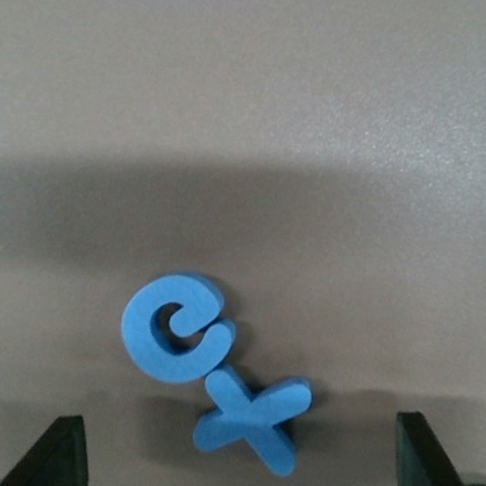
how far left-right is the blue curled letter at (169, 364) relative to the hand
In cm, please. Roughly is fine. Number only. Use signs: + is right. -2
